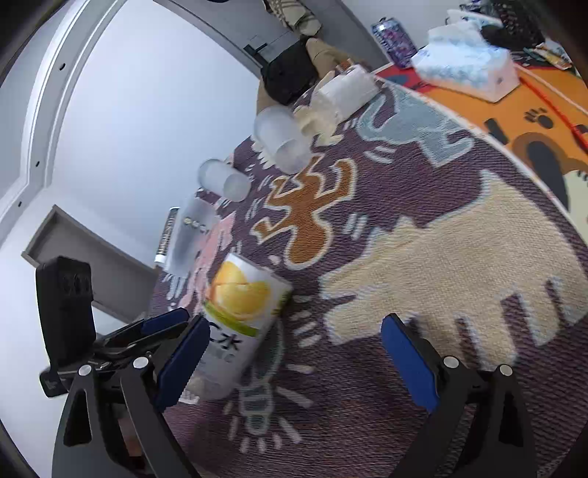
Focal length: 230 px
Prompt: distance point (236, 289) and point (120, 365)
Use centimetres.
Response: Around 10.0 cm, point to point.

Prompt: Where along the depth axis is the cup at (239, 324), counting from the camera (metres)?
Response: Maybe 0.161 m.

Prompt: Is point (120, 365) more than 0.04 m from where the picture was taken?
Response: yes

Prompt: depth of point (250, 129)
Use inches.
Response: That's 62.1 in.

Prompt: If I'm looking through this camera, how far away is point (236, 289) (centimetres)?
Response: Roughly 16.2 cm from the viewpoint.

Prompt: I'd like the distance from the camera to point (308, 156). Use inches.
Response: 11.8 in.

